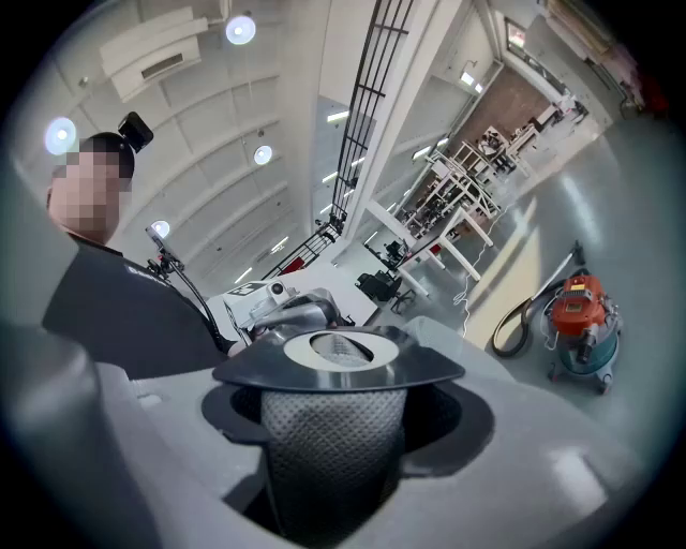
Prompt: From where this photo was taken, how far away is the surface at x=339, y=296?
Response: 4457 millimetres

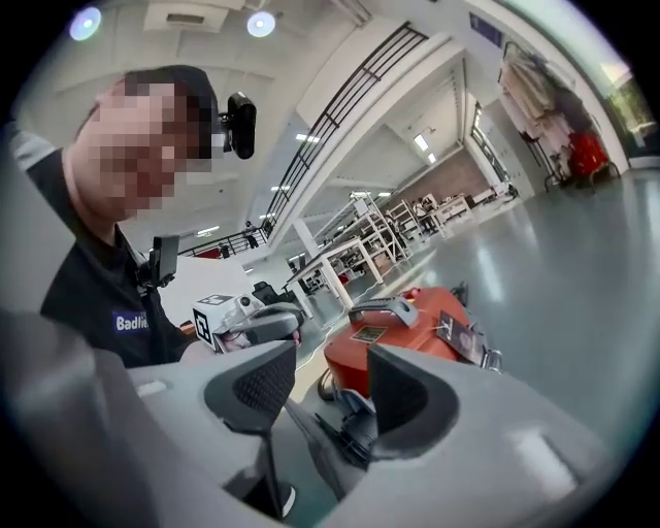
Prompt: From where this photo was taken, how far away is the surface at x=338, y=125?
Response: 2713 millimetres

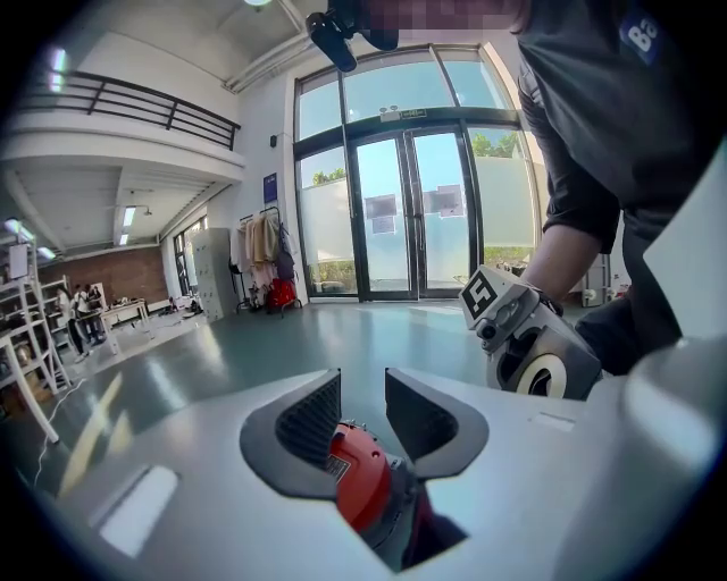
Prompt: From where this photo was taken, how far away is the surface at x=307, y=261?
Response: 2785 millimetres

